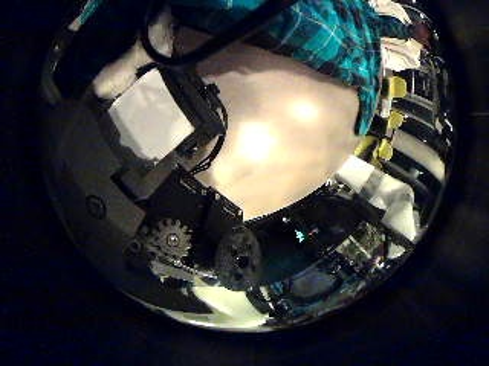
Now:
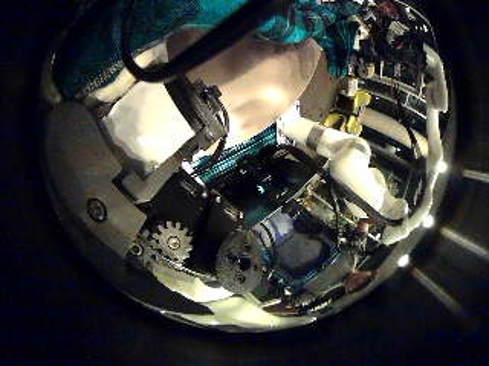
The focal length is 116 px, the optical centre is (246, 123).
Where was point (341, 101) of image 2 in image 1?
[375, 123]
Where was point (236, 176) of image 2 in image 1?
[274, 220]
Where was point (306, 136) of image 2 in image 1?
[363, 184]
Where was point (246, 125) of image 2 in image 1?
[312, 181]
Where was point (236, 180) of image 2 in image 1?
[273, 224]
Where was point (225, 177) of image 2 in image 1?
[262, 222]
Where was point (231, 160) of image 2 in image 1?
hidden
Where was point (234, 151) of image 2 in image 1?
hidden
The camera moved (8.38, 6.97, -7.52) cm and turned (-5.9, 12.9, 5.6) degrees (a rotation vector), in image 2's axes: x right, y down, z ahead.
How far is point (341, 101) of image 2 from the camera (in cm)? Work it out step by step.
Same point in image 1: (375, 123)
Lens distortion: too large to triangulate
Depth ~ 245.7 cm
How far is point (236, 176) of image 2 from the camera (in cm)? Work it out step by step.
Same point in image 1: (274, 220)
Lens distortion: too large to triangulate
Depth ~ 40.6 cm
